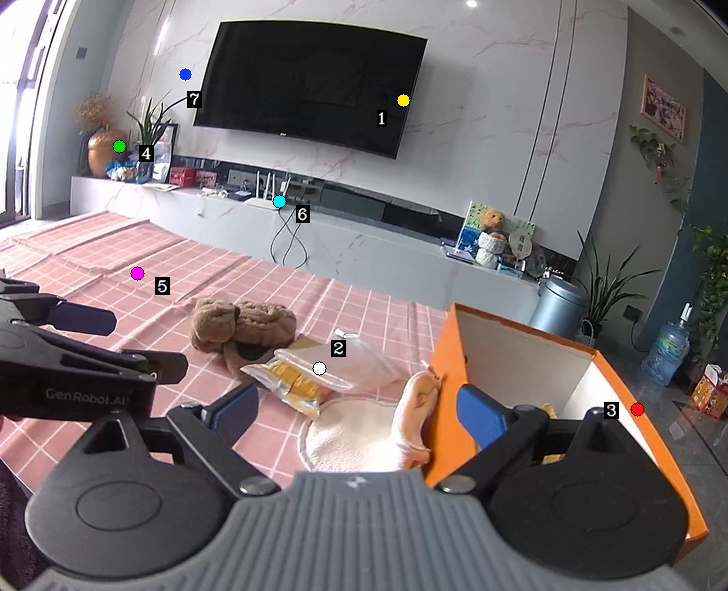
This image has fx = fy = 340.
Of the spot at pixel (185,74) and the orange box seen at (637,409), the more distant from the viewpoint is the spot at pixel (185,74).
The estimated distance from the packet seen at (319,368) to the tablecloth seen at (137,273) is 40 centimetres.
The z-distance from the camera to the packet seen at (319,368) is 33 centimetres.
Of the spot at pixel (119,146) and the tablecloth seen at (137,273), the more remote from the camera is the spot at pixel (119,146).
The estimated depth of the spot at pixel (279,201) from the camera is 179 centimetres.
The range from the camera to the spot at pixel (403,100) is 147 centimetres.
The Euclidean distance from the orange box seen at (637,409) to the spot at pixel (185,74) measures 252 centimetres.
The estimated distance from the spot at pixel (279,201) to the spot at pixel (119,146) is 135 centimetres.
